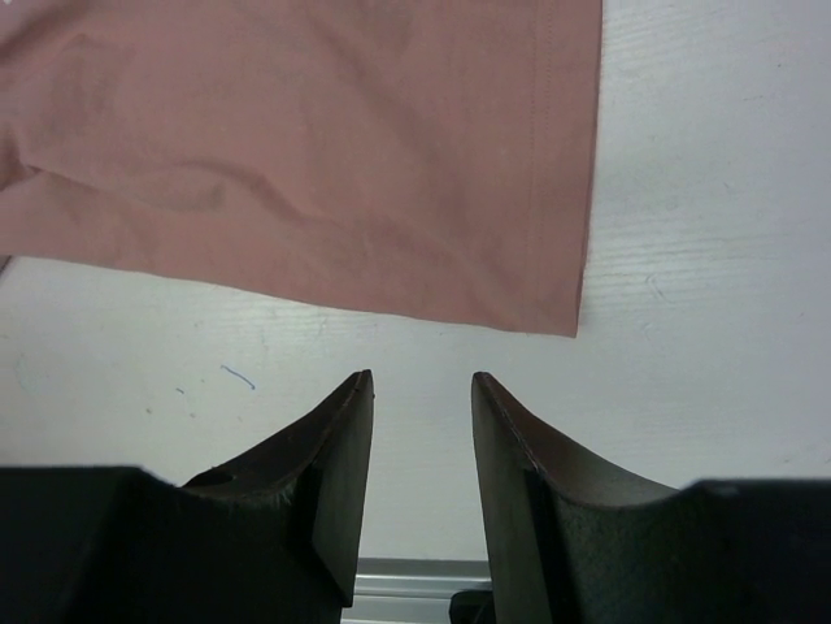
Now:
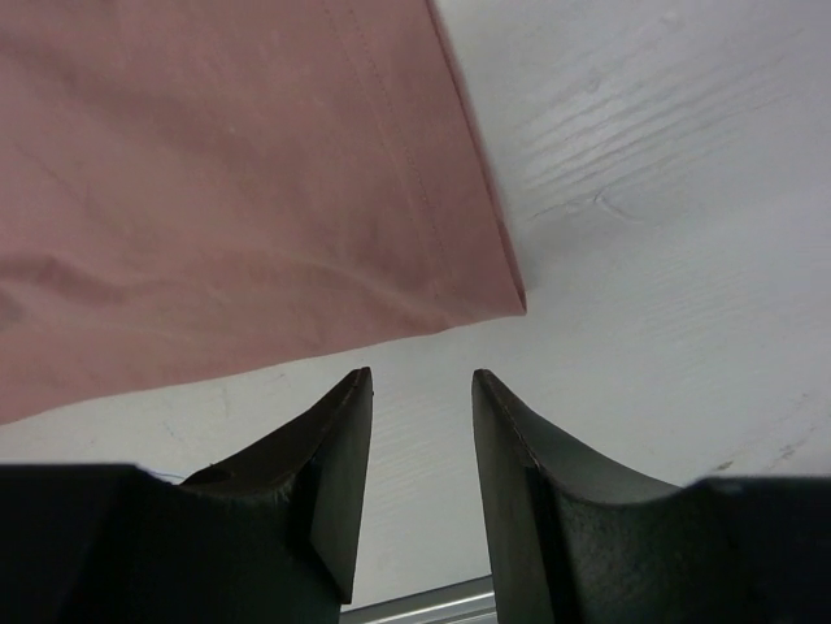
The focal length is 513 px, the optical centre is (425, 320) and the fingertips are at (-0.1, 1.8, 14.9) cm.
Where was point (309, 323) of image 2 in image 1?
[420, 291]
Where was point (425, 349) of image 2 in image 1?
[490, 341]
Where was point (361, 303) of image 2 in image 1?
[464, 290]
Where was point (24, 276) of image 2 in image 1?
[243, 181]
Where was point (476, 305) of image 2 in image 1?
[545, 320]
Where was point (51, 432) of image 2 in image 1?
[174, 302]
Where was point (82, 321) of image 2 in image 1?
[259, 228]
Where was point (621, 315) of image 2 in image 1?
[637, 367]
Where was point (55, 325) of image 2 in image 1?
[238, 223]
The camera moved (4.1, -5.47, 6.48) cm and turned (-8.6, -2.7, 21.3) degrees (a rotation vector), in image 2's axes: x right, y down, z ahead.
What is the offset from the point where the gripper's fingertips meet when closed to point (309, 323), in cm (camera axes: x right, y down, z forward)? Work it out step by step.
In image 1: (420, 291)
Lens distortion: small
With the camera's turn undone = (420, 291) rotated by (8.6, 2.7, -21.3) degrees = (419, 214)
Shift in x = 419 − 309 = 110 px
Pixels from centre = 419 − 425 = -6 px
Depth = (focal length × move right − pixels from centre × move ahead) / shift = (513 × 4.1 − (-6) × 6.48) / 110 = (2103.3 − (-38.88)) / 110 = 2142.18 / 110 = 19.5 cm
Right of the camera = (x − centre x) × depth / focal length = (309 − 425) × 19.5 / 513 = -4.4 cm
Down from the camera = (y − centre y) × depth / focal length = (323 − 320) × 19.5 / 513 = 0.1 cm
Offset = (right, down, depth) − fingertips = (-4.4, 0.1, 19.5) − (-0.1, 1.8, 14.9) = (-4.3, -1.7, 4.6) cm
Would closing now pinch that exact spot? no
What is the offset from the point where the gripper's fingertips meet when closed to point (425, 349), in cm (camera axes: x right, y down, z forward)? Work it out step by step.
In image 1: (490, 341)
Lens distortion: small
With the camera's turn undone = (490, 341) rotated by (8.6, 2.7, -21.3) degrees = (504, 235)
Shift in y = 235 − 349 = -114 px
Pixels from centre = 235 − 320 = -85 px
Depth = (focal length × move down − pixels from centre × move ahead) / shift = (513 × (-5.47) − (-85) × 6.48) / (-114) = (-2806.11 − (-550.8)) / (-114) = -2255.31 / (-114) = 19.8 cm
Right of the camera = (x − centre x) × depth / focal length = (425 − 425) × 19.8 / 513 = 0.0 cm
Down from the camera = (y − centre y) × depth / focal length = (349 − 320) × 19.8 / 513 = 1.1 cm
Offset = (right, down, depth) − fingertips = (0.0, 1.1, 19.8) − (-0.1, 1.8, 14.9) = (0.1, -0.7, 4.9) cm
Would closing now pinch that exact spot? no
